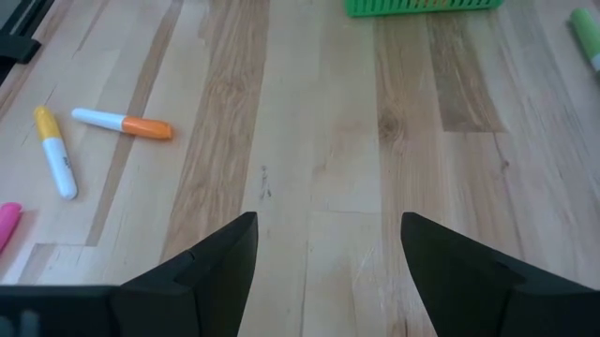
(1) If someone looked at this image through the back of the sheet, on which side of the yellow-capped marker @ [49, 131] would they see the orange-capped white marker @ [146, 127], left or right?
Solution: Left.
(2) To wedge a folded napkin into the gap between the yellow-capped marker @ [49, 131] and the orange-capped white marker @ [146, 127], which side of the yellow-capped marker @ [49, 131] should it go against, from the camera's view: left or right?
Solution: Right.
